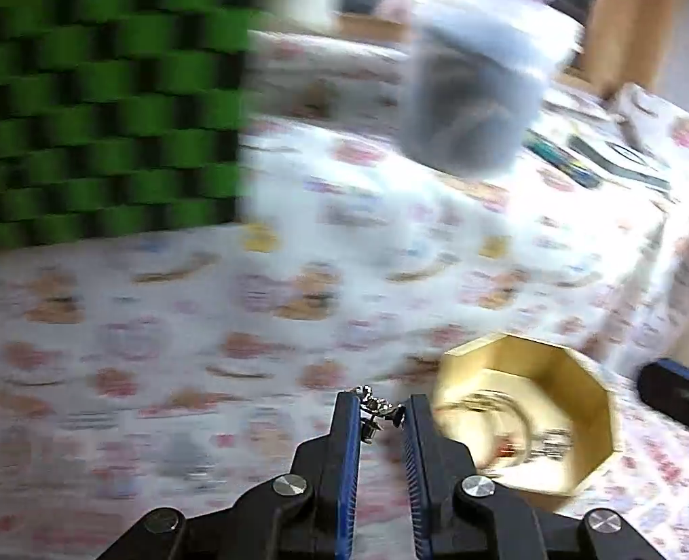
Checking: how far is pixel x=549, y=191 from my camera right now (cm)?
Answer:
Approx. 22.7 cm
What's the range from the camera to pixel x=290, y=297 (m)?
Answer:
Approx. 0.211 m
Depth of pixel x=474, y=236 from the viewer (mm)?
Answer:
Approx. 220 mm
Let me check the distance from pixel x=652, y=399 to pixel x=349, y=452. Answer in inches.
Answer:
Approx. 5.0 in
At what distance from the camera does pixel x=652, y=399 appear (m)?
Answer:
Approx. 0.128 m
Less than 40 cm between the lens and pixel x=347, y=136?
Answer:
Yes
